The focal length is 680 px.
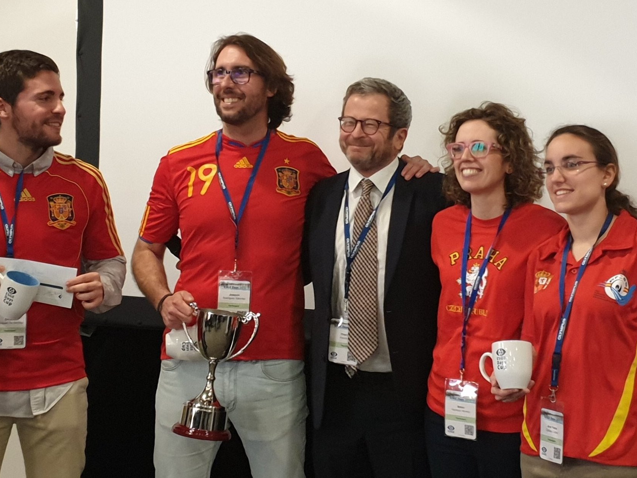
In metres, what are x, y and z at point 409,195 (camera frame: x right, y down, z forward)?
(0.32, -0.15, 2.37)

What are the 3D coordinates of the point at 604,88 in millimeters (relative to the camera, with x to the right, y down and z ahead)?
(1084, -569, 2567)

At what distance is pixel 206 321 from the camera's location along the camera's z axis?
219 centimetres

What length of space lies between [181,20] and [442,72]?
128 cm

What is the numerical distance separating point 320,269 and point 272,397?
47 cm

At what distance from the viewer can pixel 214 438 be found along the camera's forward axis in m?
2.15

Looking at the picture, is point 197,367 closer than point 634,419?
No

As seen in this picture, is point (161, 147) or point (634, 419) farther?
point (161, 147)

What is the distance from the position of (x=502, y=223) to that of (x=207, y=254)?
1.03 metres

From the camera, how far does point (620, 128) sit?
2553 millimetres

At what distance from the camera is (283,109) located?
2717 mm

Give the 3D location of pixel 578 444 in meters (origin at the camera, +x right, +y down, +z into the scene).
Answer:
(0.71, 0.56, 1.86)

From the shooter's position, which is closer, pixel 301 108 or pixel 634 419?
pixel 634 419

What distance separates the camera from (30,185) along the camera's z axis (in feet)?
7.84

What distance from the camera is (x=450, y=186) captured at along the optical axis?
232 cm

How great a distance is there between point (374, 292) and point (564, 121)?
1069 mm

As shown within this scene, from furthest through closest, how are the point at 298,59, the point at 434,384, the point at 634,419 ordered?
the point at 298,59, the point at 434,384, the point at 634,419

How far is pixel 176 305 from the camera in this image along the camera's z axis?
7.57 ft

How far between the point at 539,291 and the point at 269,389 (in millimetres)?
972

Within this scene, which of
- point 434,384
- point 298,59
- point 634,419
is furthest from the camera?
point 298,59

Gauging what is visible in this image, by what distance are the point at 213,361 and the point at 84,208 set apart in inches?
30.0

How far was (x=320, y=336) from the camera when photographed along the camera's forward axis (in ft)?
7.60

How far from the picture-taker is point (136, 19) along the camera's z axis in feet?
10.8
